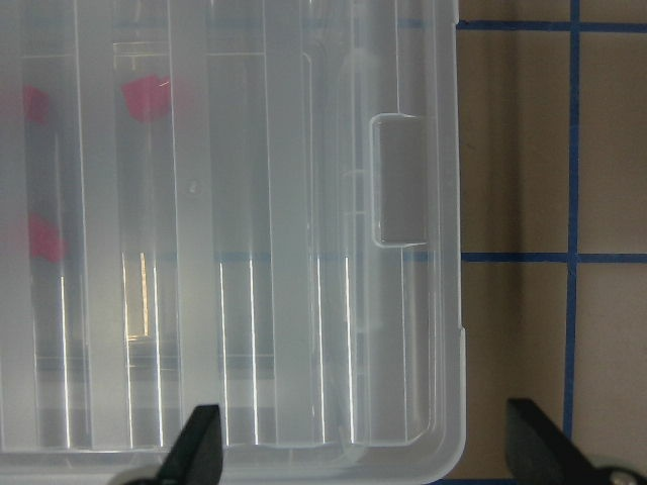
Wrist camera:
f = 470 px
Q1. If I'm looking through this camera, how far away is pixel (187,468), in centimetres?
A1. 11.2 centimetres.

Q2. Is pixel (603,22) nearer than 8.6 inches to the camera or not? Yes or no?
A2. No.

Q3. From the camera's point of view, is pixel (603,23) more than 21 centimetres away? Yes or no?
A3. Yes.

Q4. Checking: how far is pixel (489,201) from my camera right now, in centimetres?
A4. I'd say 48.8 centimetres.

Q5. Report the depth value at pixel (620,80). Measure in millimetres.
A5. Roughly 486 millimetres.

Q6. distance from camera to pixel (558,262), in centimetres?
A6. 49.1 centimetres.

